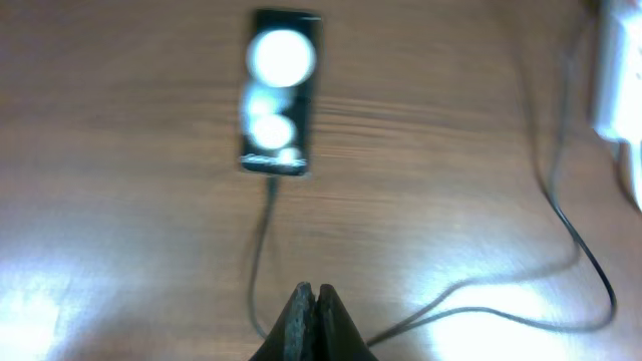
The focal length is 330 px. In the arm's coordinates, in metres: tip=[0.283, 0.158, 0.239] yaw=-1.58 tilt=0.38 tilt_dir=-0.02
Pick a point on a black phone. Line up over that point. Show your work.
Black phone: at (282, 53)
Going straight down, the gripper lands at: (318, 201)
Error right in the image ≈ -0.038 m
Error up in the image ≈ 0.154 m
Image right, in the arm's axes = (cos(yaw), sin(yaw)) = (cos(-1.58), sin(-1.58)) = (-0.009, -1.000)
Image up, in the arm's axes = (-sin(yaw), cos(yaw)) = (1.000, -0.009)
Move = error right × image right + error up × image up = -0.038 × (-0.009, -1.000) + 0.154 × (1.000, -0.009) = (0.154, 0.037) m
Goal = tip + move = (0.283, 0.158) + (0.154, 0.037) = (0.437, 0.195) m
Length of the move = √(0.154² + 0.037²) = 0.158 m
Lined up to begin with (within 0.02 m)? 0.158 ≥ 0.02, so no
